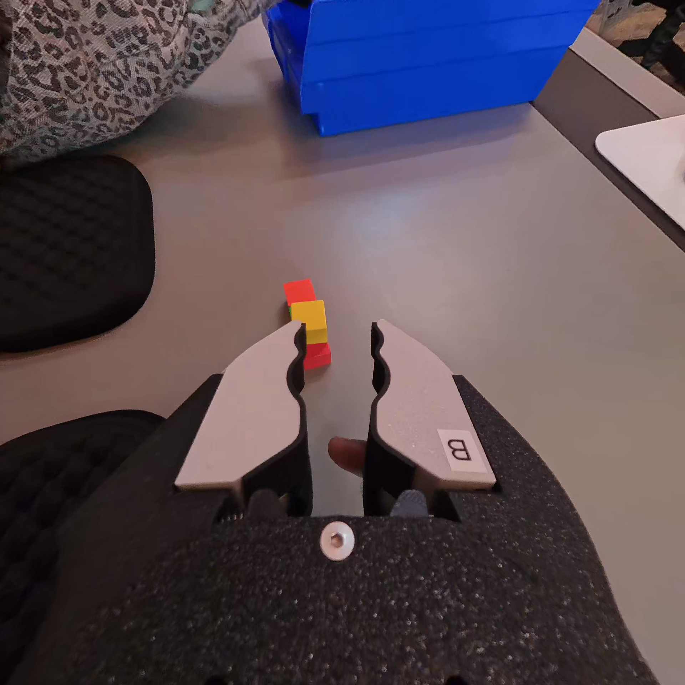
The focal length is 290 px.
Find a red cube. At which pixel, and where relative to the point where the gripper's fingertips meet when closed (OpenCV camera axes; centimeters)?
[316,355], offset (-1.5, 1.7, 3.9)

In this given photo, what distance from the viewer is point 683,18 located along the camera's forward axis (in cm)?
109.3

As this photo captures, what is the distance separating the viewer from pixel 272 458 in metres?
0.067

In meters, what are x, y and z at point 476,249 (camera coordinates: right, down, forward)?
(0.116, -0.081, 0.249)

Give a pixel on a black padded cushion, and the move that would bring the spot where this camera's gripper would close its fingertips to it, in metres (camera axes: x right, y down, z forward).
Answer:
(66, 252), offset (-0.204, -0.059, 0.070)

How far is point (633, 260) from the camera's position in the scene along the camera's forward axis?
0.246 m

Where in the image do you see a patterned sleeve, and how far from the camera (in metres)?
(92, 63), 0.228 metres

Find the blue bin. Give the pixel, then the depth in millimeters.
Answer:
[407,63], 263 millimeters

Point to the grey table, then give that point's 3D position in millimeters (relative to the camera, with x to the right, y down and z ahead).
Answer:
(482, 296), at (111, -36, 228)

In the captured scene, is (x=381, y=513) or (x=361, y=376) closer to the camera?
(x=381, y=513)

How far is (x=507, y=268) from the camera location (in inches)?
9.46

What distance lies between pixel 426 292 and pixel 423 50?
22.3cm

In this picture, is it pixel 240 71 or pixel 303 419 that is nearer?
pixel 303 419

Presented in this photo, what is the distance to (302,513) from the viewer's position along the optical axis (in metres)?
0.162

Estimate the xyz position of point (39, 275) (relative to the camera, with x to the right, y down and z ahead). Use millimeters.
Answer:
(-216, -48, 205)

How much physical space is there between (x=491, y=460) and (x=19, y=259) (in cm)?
31.9

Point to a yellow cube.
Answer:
(310, 319)

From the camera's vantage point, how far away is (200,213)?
0.851ft

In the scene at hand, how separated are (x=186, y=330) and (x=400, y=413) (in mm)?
187

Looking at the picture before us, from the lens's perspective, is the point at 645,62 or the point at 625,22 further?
the point at 625,22

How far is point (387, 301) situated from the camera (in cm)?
22.5

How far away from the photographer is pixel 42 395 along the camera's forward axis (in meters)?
0.188

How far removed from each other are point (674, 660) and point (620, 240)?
0.932 feet
